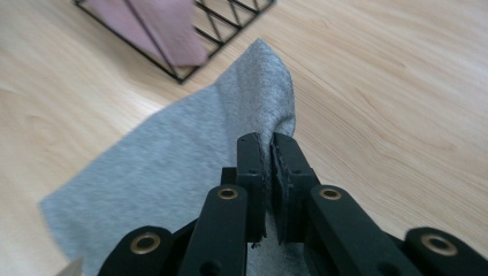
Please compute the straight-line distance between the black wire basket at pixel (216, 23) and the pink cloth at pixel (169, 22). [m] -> Roughly 0.09 meters.
